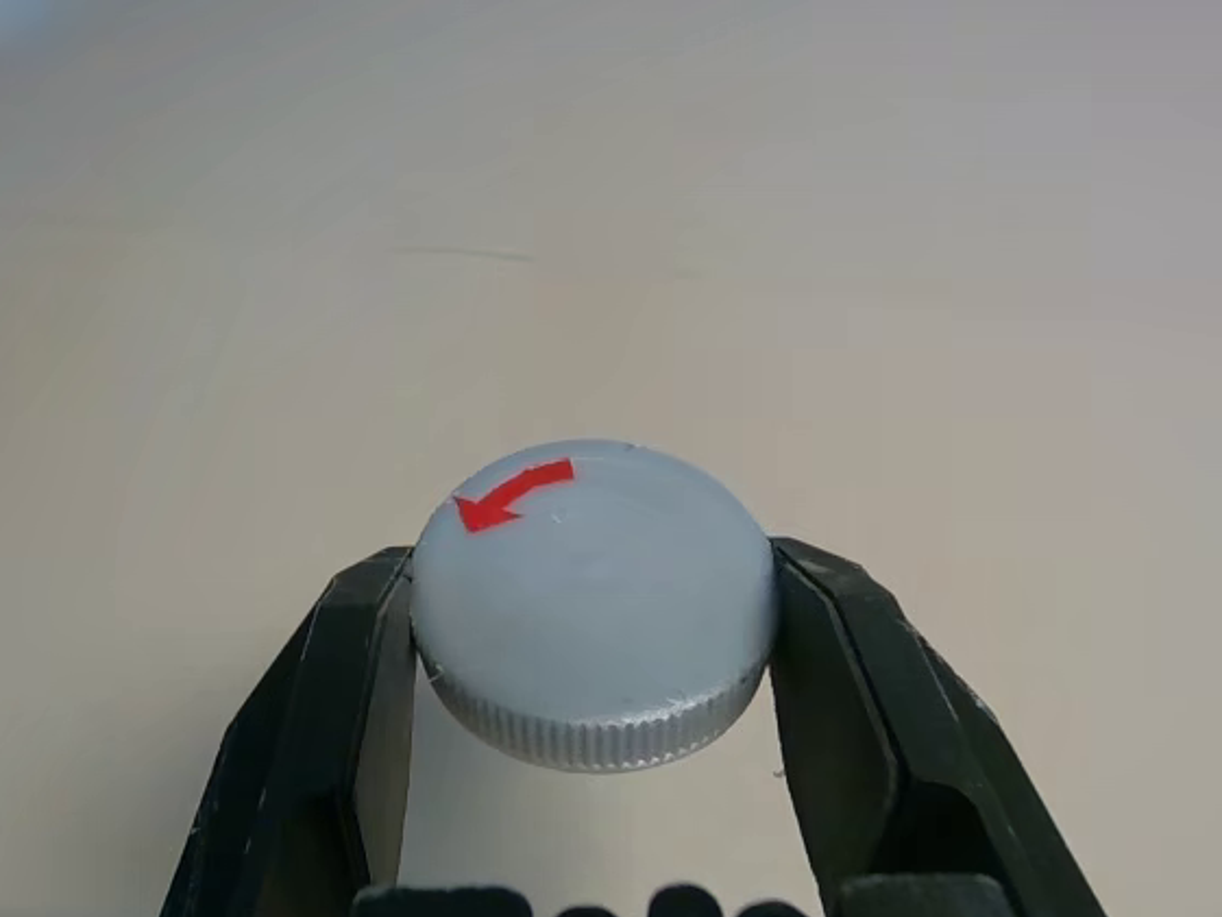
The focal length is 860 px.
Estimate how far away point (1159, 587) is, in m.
0.242
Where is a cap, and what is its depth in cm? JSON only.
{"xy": [593, 582], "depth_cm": 11.7}
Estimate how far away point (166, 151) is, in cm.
58.2
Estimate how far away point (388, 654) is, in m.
0.103
